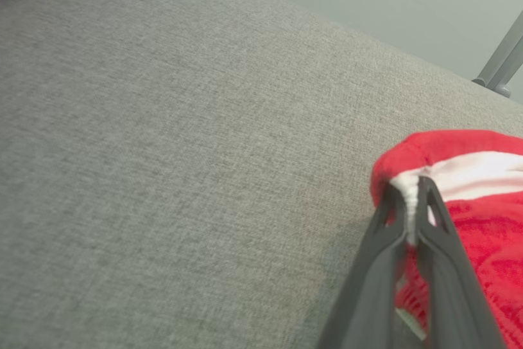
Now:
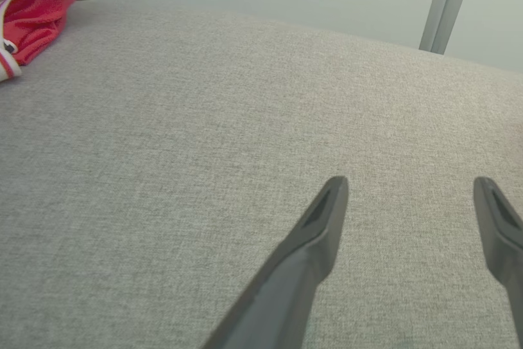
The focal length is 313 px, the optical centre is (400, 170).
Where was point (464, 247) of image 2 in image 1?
out of view
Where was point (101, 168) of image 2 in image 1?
out of view
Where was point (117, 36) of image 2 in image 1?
[65, 35]
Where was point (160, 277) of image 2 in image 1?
out of view
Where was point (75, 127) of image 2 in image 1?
out of view
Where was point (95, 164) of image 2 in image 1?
out of view
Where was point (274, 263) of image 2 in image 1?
on the gripper
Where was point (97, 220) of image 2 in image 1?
out of view
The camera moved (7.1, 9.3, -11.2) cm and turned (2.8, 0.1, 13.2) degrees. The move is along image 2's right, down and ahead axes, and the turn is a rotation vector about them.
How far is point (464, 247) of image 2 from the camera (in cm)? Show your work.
Match in image 1: out of view, so can't triangulate
Depth by eye ≈ 18.7 cm
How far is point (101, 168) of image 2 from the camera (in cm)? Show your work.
Match in image 1: out of view, so can't triangulate
Depth by eye ≈ 16.0 cm
